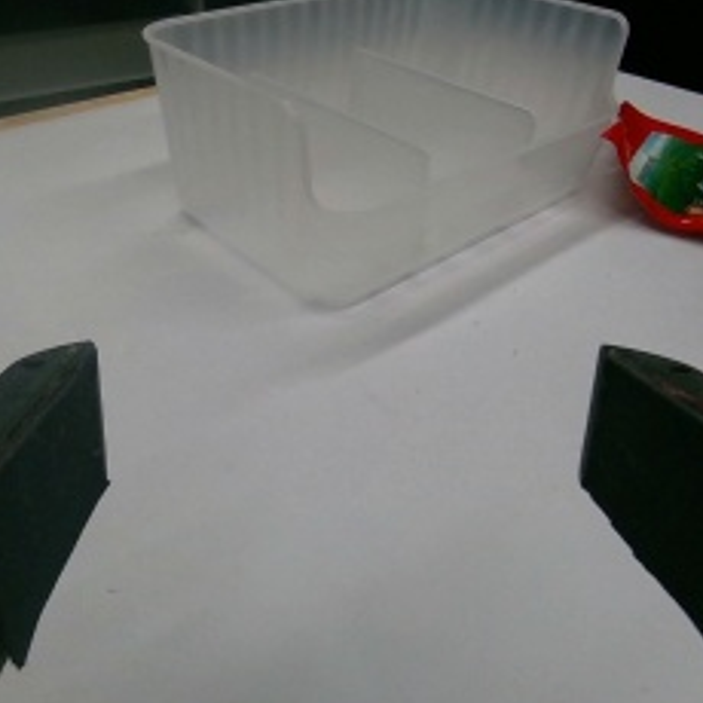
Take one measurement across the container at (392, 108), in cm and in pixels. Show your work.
True size ≈ 24.9 cm
Edge pixels: (174, 176), (614, 100)
Size in pixels = √((614 − 174)² + (176 − 100)²) = 447 px
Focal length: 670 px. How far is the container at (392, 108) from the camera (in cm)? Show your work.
Distance from the camera = focal length × true size / size in pixels = 670 × 24.9 / 447 = 37.3 cm
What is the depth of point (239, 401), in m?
0.254
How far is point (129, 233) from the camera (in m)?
0.346
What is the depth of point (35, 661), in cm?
17.6
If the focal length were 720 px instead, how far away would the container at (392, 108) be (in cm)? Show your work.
Distance from the camera = focal length × true size / size in pixels = 720 × 24.9 / 447 = 40.1 cm
